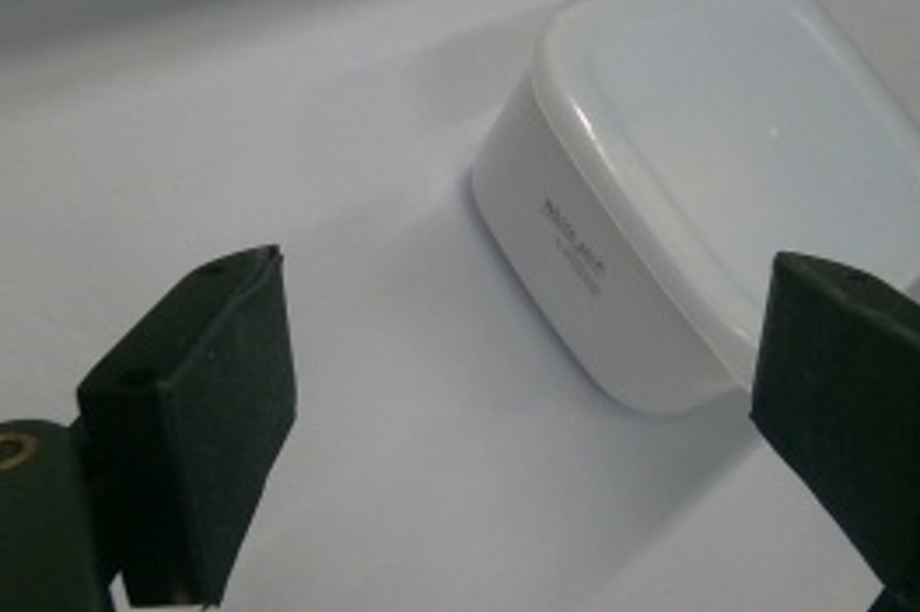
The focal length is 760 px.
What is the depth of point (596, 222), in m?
0.193
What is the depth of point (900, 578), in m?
0.082
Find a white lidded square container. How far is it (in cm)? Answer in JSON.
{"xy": [711, 173], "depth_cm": 19.4}
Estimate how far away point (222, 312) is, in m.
0.087
